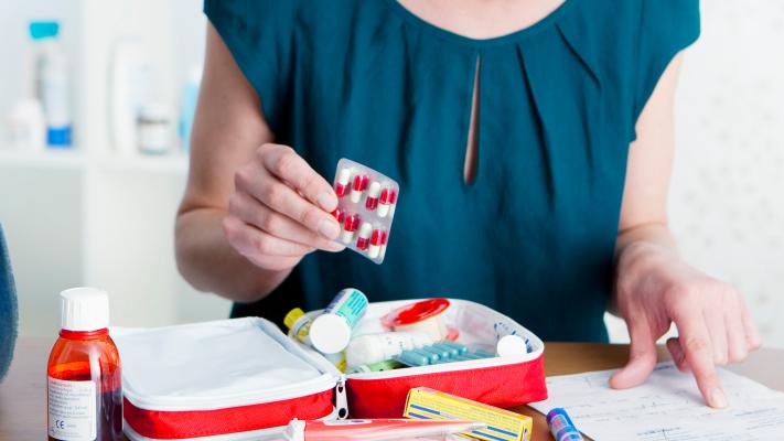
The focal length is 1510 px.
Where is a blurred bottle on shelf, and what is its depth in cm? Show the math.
Pixel: (52, 83)
Endpoints: (43, 21), (61, 148)
Size in pixels = sqrt((61 - 43)^2 + (148 - 21)^2) = 128 px
True size ≈ 20.2 cm
Depth = focal length * true size / size in pixels = 1510 * 20.2 / 128 = 238.3 cm
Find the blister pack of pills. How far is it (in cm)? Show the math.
Pixel: (364, 208)
Endpoints: (356, 162), (375, 262)
Size in pixels = sqrt((375 - 356)^2 + (262 - 162)^2) = 102 px
True size ≈ 7.7 cm
Depth = focal length * true size / size in pixels = 1510 * 7.7 / 102 = 114.0 cm
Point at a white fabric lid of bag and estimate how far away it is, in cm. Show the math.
Pixel: (208, 359)
Endpoints: (122, 359), (321, 373)
Size in pixels = sqrt((321 - 122)^2 + (373 - 359)^2) = 199 px
True size ≈ 14.2 cm
Depth = focal length * true size / size in pixels = 1510 * 14.2 / 199 = 107.7 cm
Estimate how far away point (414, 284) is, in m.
1.466
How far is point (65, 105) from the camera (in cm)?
238.3
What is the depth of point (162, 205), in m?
2.482
